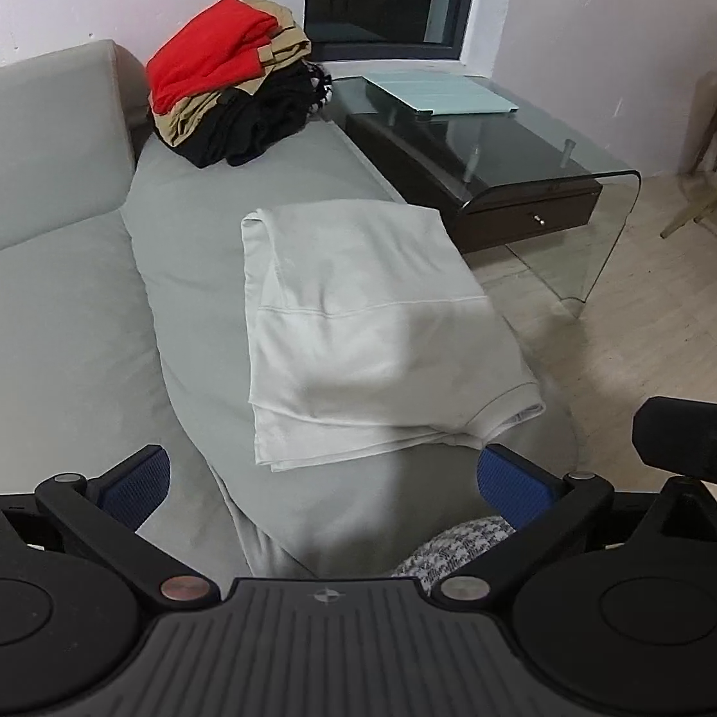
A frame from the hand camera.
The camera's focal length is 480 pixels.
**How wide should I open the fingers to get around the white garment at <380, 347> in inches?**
8.0 in

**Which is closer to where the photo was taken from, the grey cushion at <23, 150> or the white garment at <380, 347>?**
the white garment

